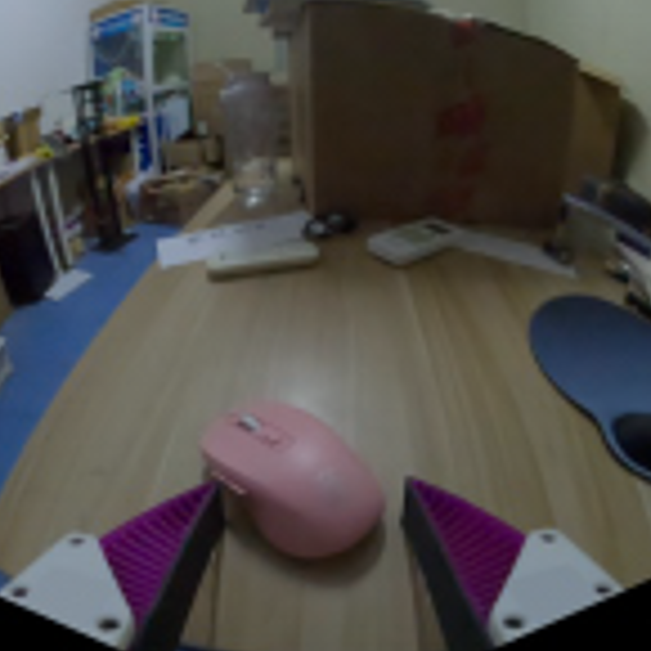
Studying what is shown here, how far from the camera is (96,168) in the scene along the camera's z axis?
2134 millimetres

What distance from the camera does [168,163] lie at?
2912 mm

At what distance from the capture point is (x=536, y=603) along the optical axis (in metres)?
0.062

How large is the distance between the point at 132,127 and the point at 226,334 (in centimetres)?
306.7

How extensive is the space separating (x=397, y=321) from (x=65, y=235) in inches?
95.35

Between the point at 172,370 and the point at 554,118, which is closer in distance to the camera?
the point at 172,370

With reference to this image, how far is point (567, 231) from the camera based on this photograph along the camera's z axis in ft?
1.736

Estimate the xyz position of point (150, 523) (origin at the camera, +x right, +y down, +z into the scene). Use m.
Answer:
(-0.057, 0.065, 0.108)

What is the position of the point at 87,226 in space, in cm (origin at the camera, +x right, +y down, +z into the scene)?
(-171.4, -73.3, 241.2)

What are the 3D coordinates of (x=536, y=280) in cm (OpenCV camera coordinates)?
(24.7, -5.3, 41.0)

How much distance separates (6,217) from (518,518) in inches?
100.70

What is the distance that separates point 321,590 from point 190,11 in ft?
14.470

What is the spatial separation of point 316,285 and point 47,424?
27.4cm

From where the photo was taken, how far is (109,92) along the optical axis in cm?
254.0

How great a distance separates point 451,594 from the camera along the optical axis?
8.3cm

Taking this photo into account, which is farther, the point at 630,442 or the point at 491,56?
the point at 491,56

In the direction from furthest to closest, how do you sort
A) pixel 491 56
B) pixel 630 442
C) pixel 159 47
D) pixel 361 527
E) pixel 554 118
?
pixel 159 47 > pixel 554 118 > pixel 491 56 > pixel 630 442 > pixel 361 527

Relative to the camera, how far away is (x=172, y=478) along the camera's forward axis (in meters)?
0.202

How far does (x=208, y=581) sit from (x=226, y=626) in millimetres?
26

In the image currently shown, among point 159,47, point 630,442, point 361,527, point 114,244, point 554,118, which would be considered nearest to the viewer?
point 361,527

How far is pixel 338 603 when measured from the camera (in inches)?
5.81

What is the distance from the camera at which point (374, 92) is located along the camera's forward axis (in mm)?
428

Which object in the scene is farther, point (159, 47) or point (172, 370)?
point (159, 47)
